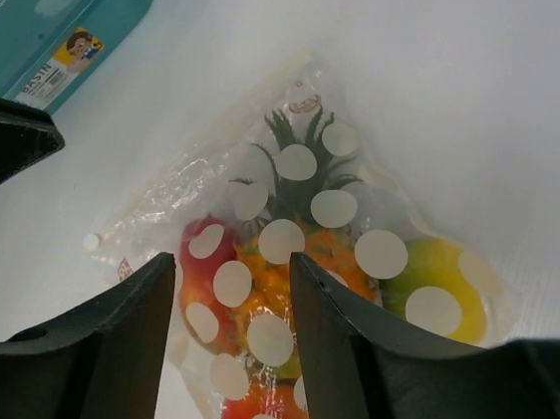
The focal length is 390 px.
Q1. What's the left-right separation from the fingertips to the red fruit at (197,278)?
A1. left by 2.6 centimeters

Q2. I need the distance from the fingertips to the yellow lemon.
A2. 12.7 centimeters

Q3. Depth to the red fruit at (197,278), please.
A3. 27.2 centimeters

